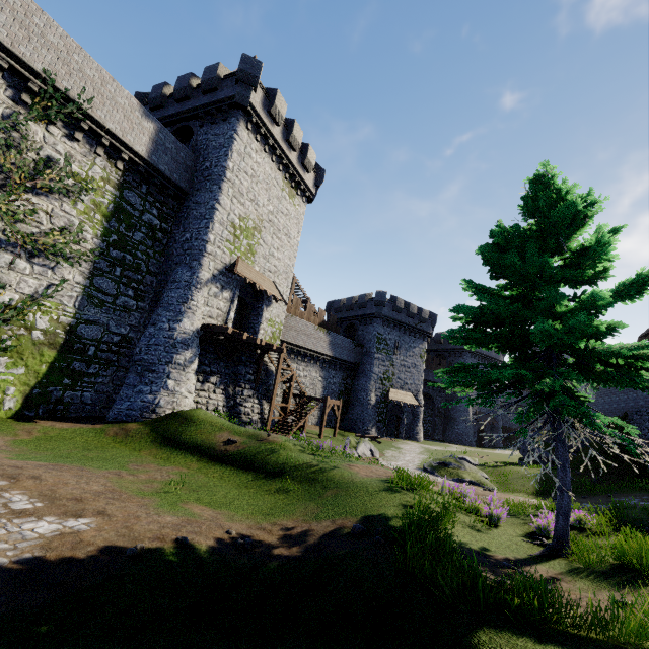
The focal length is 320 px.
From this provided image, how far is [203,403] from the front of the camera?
19.1 metres

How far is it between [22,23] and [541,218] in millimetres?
20306

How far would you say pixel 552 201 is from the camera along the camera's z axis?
30.4ft

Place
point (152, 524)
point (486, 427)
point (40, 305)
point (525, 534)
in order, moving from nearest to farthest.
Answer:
1. point (152, 524)
2. point (525, 534)
3. point (40, 305)
4. point (486, 427)

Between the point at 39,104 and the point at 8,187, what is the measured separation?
379 cm

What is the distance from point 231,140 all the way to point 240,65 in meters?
4.64

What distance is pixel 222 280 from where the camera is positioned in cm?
2008

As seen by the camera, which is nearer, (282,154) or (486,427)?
(282,154)

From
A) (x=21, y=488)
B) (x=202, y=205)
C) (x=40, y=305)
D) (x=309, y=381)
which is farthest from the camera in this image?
(x=309, y=381)

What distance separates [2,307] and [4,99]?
8196 millimetres

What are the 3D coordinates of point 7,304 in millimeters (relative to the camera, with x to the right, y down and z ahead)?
(-12695, -792, 13000)

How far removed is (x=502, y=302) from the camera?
841cm

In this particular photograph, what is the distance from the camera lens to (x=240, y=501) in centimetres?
990

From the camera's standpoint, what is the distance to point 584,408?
22.8 ft

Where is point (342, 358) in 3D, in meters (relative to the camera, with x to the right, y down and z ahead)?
(2.02, 3.86, 36.88)

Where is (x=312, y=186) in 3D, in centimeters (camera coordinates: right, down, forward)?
(-104, -1230, 2883)

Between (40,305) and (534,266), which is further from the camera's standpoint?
(40,305)

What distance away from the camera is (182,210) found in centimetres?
2022

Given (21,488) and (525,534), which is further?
(525,534)

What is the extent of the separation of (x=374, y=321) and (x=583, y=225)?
102ft

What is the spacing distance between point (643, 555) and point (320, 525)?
21.3ft

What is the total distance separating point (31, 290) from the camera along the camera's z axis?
13.9 metres

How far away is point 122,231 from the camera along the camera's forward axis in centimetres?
1728
